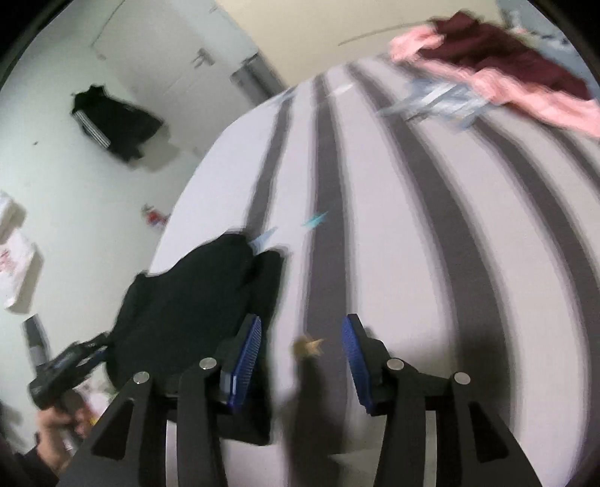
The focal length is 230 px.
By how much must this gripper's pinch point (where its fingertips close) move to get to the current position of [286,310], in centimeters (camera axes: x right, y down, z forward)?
(-1.2, 0.9, 7.1)

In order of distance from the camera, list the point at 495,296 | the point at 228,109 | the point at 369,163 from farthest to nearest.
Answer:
the point at 228,109 → the point at 369,163 → the point at 495,296

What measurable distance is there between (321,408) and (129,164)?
2.258m

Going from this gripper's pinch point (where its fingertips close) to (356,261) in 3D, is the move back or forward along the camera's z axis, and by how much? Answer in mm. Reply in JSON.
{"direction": "forward", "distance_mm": 61}

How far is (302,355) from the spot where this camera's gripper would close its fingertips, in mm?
57

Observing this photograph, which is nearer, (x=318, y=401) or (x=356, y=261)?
(x=318, y=401)

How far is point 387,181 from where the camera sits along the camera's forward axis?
0.216m

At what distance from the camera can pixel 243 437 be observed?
140 mm

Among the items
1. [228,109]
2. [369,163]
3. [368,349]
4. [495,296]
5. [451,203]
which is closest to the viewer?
[368,349]

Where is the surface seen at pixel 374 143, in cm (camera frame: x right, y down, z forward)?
(9.6, -14.7, 26.0)

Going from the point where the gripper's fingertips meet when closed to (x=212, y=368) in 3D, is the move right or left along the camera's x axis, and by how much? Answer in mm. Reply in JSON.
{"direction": "left", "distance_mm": 33}

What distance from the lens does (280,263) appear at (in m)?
0.233

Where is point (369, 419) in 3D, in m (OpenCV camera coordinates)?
(0.045, 0.104, 0.119)

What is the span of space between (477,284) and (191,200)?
547 millimetres

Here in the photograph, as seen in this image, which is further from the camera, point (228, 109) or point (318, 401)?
point (228, 109)

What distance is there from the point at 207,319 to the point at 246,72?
1.529m

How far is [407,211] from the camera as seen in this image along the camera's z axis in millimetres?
187

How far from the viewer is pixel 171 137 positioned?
1.935 metres

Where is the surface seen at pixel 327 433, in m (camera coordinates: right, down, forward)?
(0.019, 0.120, 0.125)

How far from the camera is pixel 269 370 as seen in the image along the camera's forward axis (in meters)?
0.177

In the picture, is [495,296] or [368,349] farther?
[495,296]

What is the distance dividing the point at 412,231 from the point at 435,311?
0.070 m

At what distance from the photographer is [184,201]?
1.713 ft

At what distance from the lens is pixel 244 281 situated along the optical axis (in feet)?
0.726

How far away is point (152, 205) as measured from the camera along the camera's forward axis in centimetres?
171.9

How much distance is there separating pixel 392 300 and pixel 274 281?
11.1 cm

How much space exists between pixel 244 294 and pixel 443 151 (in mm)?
258
